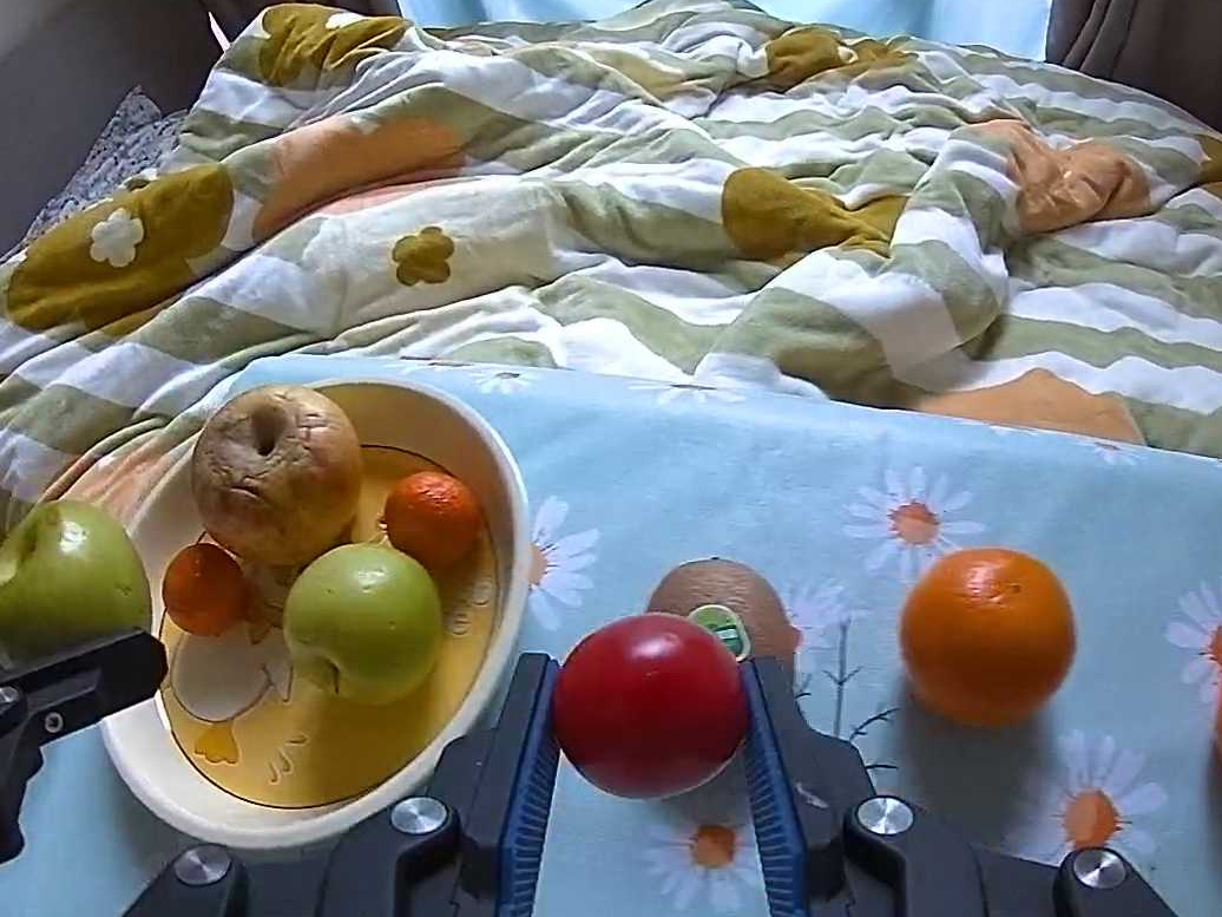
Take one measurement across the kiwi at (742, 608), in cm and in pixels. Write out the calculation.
Physical span ~ 4.6 cm
Edges: (666, 574), (795, 632)
Apparent span = sqrt((795 - 666)**2 + (632 - 574)**2) = 141 px
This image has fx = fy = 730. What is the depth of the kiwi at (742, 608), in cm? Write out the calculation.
Depth = focal length * physical span / apparent span = 730 * 4.6 / 141 = 23.8 cm
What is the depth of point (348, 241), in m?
0.68
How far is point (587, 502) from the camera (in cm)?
29.0
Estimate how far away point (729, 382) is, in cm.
47.3
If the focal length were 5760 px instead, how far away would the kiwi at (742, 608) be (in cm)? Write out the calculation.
Depth = focal length * physical span / apparent span = 5760 * 4.6 / 141 = 187.9 cm
